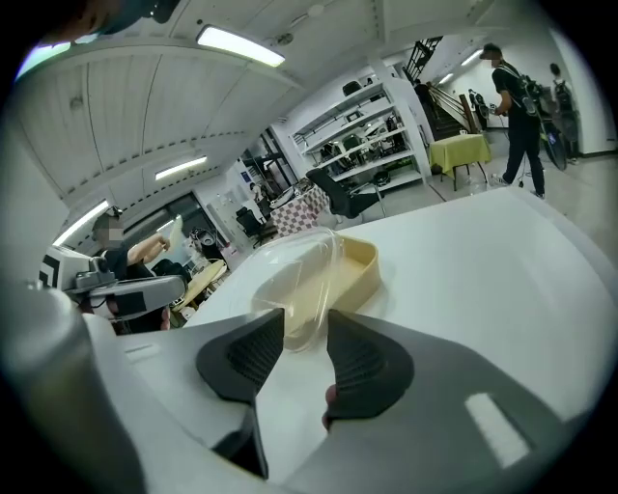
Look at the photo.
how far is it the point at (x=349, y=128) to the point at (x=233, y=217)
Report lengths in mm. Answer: 4122 mm
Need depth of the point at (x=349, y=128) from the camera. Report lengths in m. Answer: 2.261 m
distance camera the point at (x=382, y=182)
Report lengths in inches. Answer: 99.5 in
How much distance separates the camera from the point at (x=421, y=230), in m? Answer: 0.214 m
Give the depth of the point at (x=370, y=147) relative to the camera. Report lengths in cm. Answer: 218.6 cm
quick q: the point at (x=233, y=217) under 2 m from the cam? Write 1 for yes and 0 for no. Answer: 0
